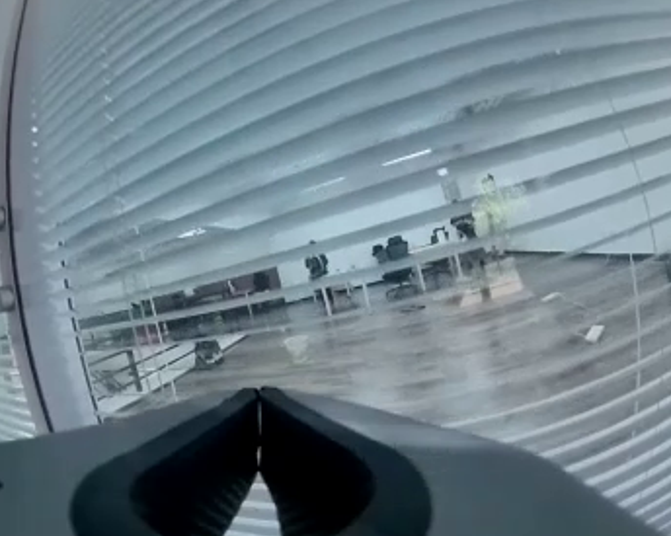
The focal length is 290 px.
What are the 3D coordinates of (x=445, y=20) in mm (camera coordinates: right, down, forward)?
(79, -152, 155)

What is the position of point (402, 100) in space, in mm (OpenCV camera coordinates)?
(44, -97, 163)

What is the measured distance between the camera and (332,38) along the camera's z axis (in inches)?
6.32

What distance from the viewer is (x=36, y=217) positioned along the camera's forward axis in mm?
203

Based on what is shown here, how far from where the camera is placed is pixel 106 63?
182mm

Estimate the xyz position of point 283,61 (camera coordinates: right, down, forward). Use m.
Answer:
(-0.027, -0.134, 0.164)

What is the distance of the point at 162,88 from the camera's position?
0.578 feet

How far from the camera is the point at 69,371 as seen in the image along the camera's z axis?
209mm

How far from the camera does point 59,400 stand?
0.205m

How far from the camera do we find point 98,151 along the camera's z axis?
0.630ft

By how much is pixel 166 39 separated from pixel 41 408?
39.6cm

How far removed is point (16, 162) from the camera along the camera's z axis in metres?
0.198

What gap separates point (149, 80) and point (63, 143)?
0.125m

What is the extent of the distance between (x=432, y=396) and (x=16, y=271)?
40.6 centimetres

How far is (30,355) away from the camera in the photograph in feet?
0.663

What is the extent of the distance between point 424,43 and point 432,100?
0.130ft

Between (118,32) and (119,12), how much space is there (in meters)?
0.028

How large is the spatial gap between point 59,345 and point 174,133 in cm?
24.5
